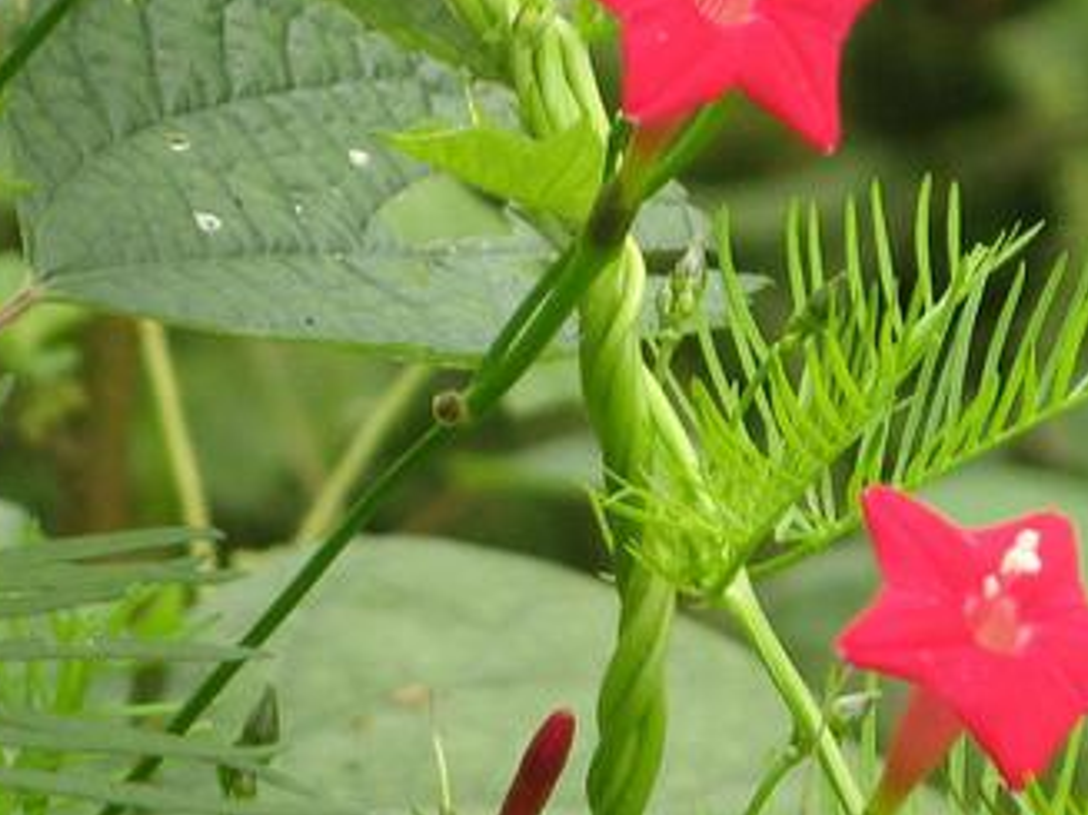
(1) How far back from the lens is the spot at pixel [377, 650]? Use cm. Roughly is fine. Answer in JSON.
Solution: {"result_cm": 46}
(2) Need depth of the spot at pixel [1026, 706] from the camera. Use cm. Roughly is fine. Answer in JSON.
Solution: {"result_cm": 29}
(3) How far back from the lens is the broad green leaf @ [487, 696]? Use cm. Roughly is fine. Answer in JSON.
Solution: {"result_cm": 45}
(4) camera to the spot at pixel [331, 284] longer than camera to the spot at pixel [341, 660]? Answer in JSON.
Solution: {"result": false}
